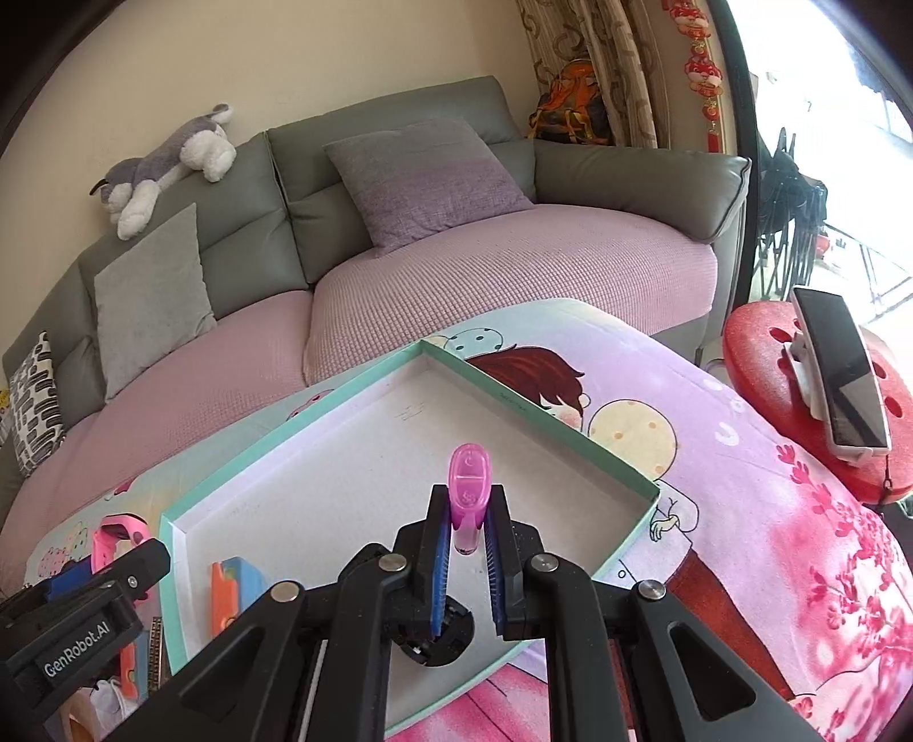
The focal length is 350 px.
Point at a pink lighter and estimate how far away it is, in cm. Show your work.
Pixel: (471, 464)
Edges: (449, 499), (488, 499)
Size in the image = 488 - 449 = 39 px
True size ≈ 1.2 cm
Depth = focal length · true size / size in the image = 350 · 1.2 / 39 = 10.8 cm
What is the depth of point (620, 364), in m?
0.263
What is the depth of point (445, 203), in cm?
69.7
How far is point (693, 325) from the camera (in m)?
0.620
